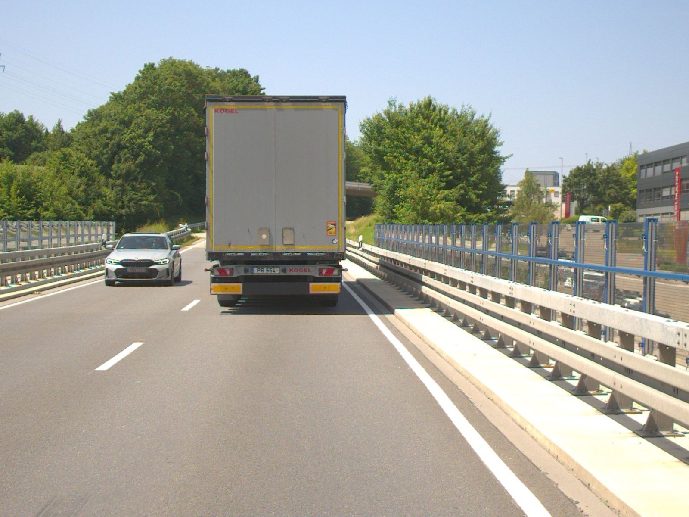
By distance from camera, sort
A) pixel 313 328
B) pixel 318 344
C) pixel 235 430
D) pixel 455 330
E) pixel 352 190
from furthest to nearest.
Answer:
1. pixel 352 190
2. pixel 313 328
3. pixel 455 330
4. pixel 318 344
5. pixel 235 430

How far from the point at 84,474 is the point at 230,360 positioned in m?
7.89

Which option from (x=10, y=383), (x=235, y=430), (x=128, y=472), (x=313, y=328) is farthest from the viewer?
(x=313, y=328)

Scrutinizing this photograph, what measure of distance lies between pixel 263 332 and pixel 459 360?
17.0ft

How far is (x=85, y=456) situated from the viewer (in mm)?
10195

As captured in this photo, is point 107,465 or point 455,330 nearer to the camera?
point 107,465

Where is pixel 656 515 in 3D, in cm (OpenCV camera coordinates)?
(164, 134, 781)

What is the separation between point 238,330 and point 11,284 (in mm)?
13196

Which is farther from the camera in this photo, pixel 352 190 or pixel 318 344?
pixel 352 190

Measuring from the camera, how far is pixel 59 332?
21644 mm

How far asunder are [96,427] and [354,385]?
3.71 m

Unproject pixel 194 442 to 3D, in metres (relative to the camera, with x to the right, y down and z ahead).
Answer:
(-1.12, 1.36, 10.96)

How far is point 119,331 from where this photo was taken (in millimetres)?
21800

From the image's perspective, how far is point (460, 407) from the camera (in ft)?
42.9

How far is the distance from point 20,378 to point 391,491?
7012 mm

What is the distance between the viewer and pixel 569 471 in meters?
9.75

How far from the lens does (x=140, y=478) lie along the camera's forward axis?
9385 mm

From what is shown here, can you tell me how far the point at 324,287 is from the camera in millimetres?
26067

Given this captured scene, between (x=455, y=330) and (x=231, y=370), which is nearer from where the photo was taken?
(x=231, y=370)

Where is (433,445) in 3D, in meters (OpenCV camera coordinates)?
(0.65, 1.36, 10.80)

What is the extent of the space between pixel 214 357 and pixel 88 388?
3362mm

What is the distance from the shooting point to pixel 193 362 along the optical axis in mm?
17309

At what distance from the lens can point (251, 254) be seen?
86.1 feet
